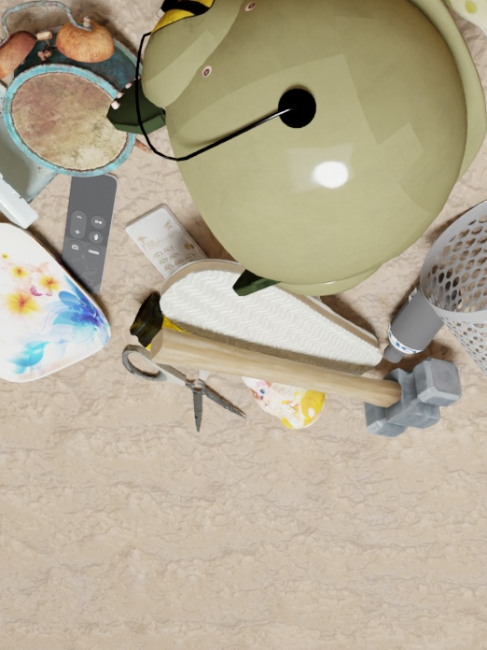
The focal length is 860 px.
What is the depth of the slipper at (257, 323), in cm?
85.8
